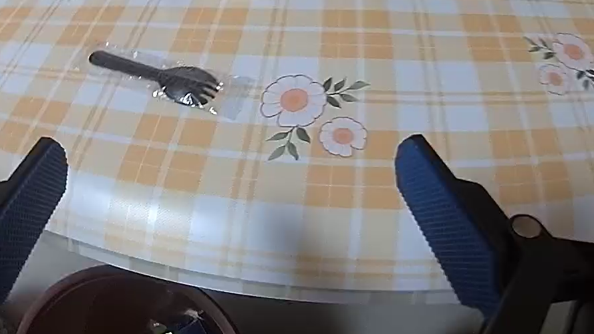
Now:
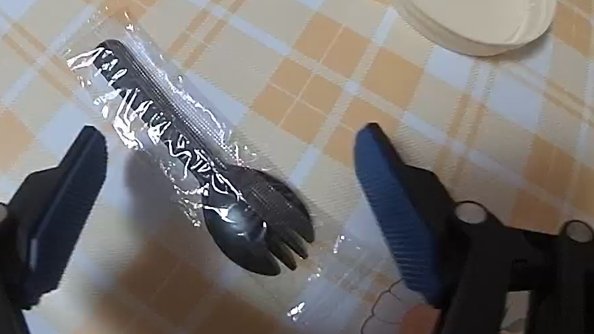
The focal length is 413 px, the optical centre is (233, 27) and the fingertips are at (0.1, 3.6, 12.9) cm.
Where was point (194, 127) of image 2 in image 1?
[147, 66]
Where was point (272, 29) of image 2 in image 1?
[169, 21]
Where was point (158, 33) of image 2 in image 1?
[117, 42]
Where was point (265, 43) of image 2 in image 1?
[168, 27]
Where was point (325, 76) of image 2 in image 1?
[200, 27]
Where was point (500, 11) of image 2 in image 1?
out of view
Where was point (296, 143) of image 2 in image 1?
[196, 54]
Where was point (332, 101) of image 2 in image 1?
[207, 35]
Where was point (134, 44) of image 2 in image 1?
[108, 49]
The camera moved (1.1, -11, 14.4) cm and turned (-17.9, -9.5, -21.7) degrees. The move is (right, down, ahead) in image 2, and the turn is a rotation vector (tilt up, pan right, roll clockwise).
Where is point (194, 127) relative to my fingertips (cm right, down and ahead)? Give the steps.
Match in image 1: (147, 66)
Lens distortion: small
Corrected for the turn = (147, 66) rotated by (17.9, 9.5, 21.7) degrees = (230, -84)
Shift in y = -84 - 127 = -211 px
Pixels from centre = -84 - 27 = -111 px
Depth = (focal length * move down - pixels from centre * move ahead) / shift = (413 * (-11) - (-111) * 14.4) / (-211) = (-4543 - (-1598.4)) / (-211) = -2944.6 / (-211) = 14.0 cm
Right of the camera = (x - centre x) * depth / focal length = (194 - 233) * 14.0 / 413 = -1.3 cm
Down from the camera = (y - centre y) * depth / focal length = (127 - 27) * 14.0 / 413 = 3.4 cm
From the fingertips = (right, down, depth) - fingertips = (-1.3, 3.4, 14.0) - (0.1, 3.6, 12.9) = (-1.4, -0.2, 1.1) cm
Between the fingers? maybe
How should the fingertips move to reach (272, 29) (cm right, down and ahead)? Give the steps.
Match in image 1: (169, 21)
Lens distortion: small
Corrected for the turn = (169, 21) rotated by (17.9, 9.5, 21.7) degrees = (267, -121)
Shift in y = -121 - 29 = -150 px
Pixels from centre = -121 - 27 = -148 px
Depth = (focal length * move down - pixels from centre * move ahead) / shift = (413 * (-11) - (-148) * 14.4) / (-150) = (-4543 - (-2131.2)) / (-150) = -2411.8 / (-150) = 16.1 cm
Right of the camera = (x - centre x) * depth / focal length = (272 - 233) * 16.1 / 413 = 1.5 cm
Down from the camera = (y - centre y) * depth / focal length = (29 - 27) * 16.1 / 413 = 0.1 cm
From the fingertips = (right, down, depth) - fingertips = (1.5, 0.1, 16.1) - (0.1, 3.6, 12.9) = (1.4, -3.5, 3.2) cm
Between the fingers? no
